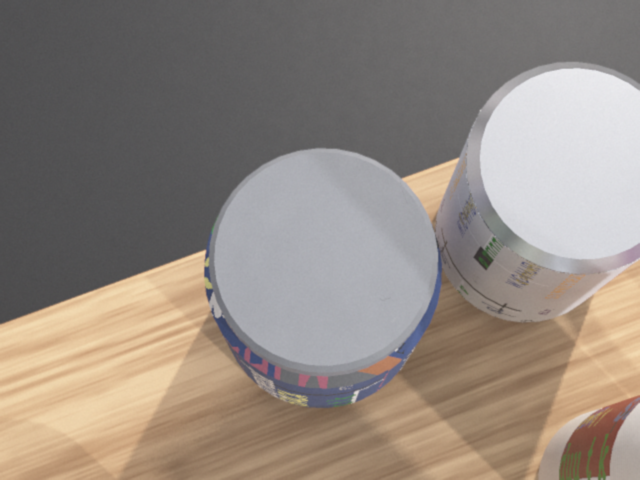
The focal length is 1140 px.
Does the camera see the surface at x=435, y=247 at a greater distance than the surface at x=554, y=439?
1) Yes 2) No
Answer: 2) No
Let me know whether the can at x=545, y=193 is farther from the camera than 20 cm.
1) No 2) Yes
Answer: 2) Yes
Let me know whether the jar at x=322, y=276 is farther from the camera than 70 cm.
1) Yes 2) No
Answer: 2) No
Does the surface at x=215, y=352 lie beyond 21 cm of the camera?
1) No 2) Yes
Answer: 2) Yes
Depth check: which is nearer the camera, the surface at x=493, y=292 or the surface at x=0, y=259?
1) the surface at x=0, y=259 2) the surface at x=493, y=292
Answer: 2) the surface at x=493, y=292
